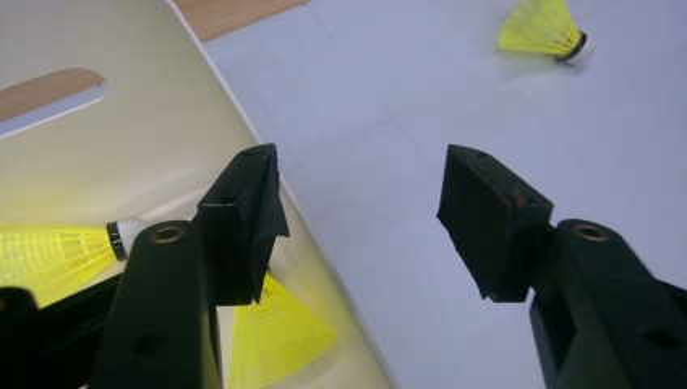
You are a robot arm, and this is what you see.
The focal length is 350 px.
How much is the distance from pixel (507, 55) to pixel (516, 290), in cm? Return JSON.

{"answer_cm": 31.9}

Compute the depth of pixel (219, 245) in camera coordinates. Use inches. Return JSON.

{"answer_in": 3.1}

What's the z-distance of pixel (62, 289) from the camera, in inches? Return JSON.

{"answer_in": 7.9}

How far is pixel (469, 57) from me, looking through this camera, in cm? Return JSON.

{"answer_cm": 33.4}

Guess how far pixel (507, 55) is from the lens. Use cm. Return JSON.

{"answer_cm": 33.8}

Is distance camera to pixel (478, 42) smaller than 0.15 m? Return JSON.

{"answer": false}

